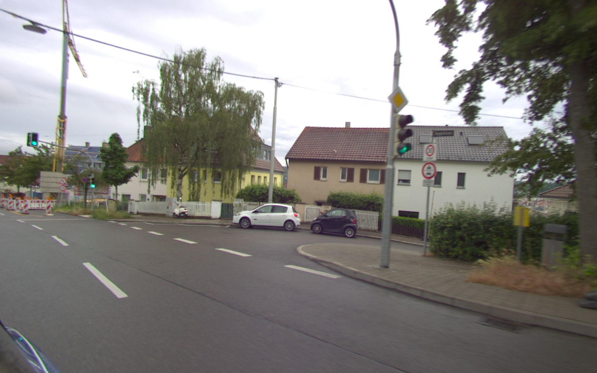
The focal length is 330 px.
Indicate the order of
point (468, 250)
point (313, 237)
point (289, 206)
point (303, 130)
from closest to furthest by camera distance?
point (468, 250)
point (313, 237)
point (289, 206)
point (303, 130)

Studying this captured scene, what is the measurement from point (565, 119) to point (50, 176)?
47825 mm

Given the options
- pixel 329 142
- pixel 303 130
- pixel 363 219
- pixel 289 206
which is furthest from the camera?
pixel 303 130

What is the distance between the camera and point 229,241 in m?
11.3

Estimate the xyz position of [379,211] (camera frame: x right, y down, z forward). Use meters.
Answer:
(5.32, 1.59, 21.75)

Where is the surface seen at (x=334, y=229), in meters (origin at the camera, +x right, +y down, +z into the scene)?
(2.02, 2.32, 18.67)

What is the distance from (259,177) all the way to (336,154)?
532 inches

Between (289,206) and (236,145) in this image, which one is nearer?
(289,206)

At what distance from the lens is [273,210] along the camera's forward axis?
63.4ft

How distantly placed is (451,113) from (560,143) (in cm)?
391

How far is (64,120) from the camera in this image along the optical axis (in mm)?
42789

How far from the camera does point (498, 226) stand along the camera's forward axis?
9.62 meters

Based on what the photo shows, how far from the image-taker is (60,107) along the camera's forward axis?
42617 mm

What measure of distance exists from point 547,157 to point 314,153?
16.3m

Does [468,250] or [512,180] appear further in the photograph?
[512,180]

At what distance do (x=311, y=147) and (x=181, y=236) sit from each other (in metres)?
17.0

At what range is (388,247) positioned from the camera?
44.7 ft

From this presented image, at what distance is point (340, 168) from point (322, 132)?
515 centimetres

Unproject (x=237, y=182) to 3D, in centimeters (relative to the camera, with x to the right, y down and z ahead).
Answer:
(-578, -33, 3168)

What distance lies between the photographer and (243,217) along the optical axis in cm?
1938

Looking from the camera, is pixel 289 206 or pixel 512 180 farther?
pixel 512 180

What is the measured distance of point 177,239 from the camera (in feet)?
37.0

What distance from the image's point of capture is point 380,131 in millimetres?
28444
